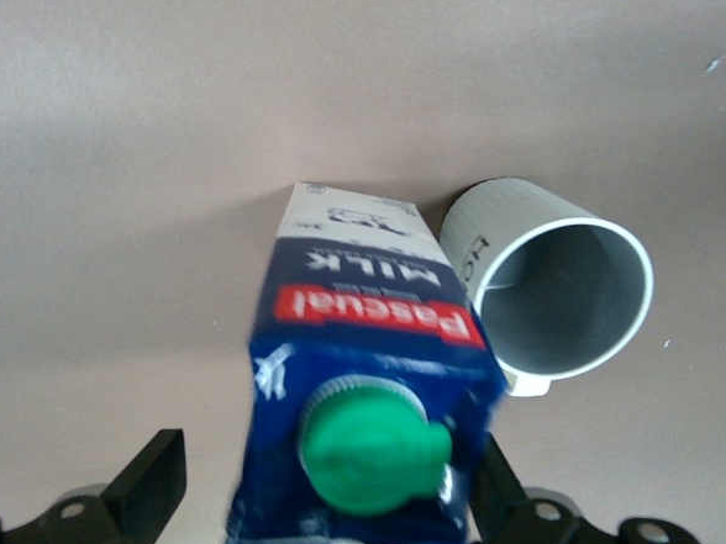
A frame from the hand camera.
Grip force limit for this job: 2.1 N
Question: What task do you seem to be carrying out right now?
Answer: I seem to be handling a milk carton next to a cup, perhaps to pour from it.

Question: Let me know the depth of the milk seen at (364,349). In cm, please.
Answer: approx. 11.8 cm

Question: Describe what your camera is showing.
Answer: A Pascual milk carton stands between two black gripper fingers, beside an empty-looking white cup on a plain pale surface.

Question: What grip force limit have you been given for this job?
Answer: 2.1 N

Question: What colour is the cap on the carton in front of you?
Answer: The cap is green.

